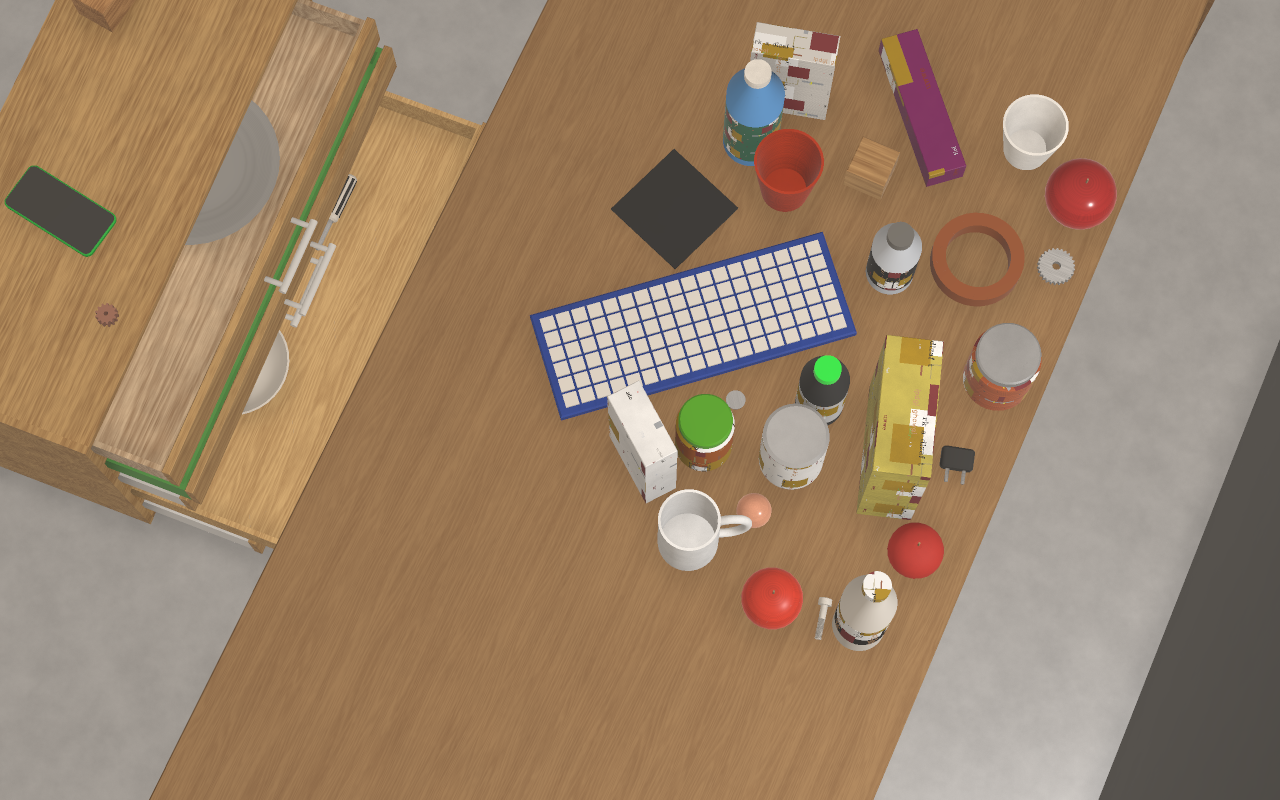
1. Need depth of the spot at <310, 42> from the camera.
11.4 feet
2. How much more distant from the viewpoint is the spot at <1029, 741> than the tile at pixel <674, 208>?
2.4 feet
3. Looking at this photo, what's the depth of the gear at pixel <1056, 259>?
9.2 feet
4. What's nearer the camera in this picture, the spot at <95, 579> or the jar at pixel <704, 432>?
the jar at pixel <704, 432>
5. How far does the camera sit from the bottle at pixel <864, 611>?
8.3 feet
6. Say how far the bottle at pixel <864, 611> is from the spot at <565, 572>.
1.2 feet
